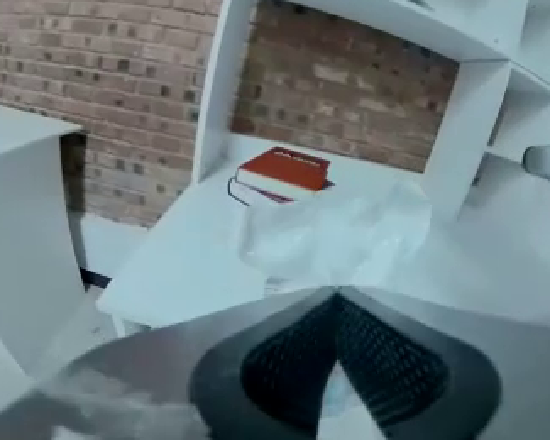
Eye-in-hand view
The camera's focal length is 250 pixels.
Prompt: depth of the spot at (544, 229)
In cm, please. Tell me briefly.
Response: The estimated depth of the spot at (544, 229) from the camera is 53.9 cm.

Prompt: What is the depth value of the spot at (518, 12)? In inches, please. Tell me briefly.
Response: The spot at (518, 12) is at a depth of 12.5 in.

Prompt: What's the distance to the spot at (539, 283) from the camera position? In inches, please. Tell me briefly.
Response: The spot at (539, 283) is at a depth of 17.0 in.

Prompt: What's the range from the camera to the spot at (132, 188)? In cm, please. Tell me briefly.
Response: The camera sees the spot at (132, 188) at a depth of 96.0 cm.

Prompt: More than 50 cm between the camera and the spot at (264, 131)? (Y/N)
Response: Y

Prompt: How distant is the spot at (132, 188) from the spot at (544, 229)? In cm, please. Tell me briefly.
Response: The 3D distance between the spot at (544, 229) and the spot at (132, 188) comes to 143.7 cm.

